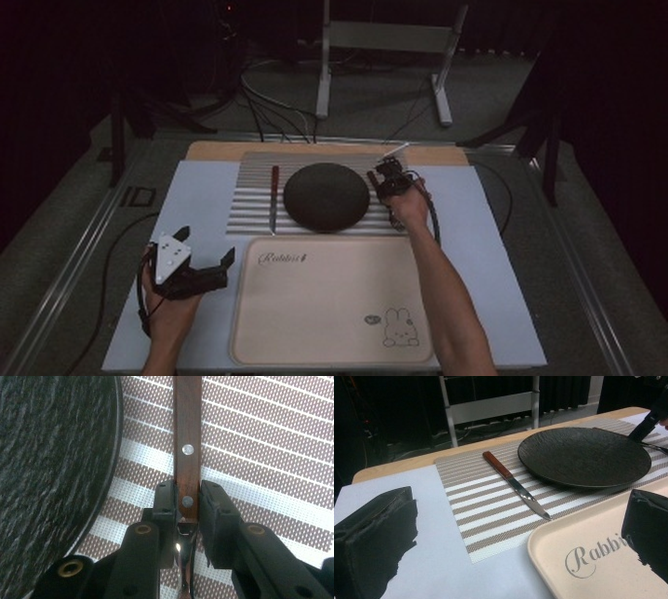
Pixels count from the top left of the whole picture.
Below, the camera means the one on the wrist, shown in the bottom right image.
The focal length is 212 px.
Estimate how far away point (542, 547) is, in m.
0.228
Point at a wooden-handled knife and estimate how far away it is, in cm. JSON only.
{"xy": [513, 483], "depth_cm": 32.5}
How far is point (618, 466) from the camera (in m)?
0.334
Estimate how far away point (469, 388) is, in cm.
182.7
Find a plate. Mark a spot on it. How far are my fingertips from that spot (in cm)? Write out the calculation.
Where the fingertips would meet: at (517, 502), depth ≈ 11.4 cm
Plate: at (583, 457), depth ≈ 36.7 cm
Forward = object depth - fingertip depth = 36.7 - 11.4 = 25.3 cm
Right of the fingertips ≈ 13.8 cm
Down from the fingertips ≈ -6.1 cm
Total distance = √(forward² + right² + down²) = √(25.3² + 13.8² + (-6.1)²) = 29.5 cm
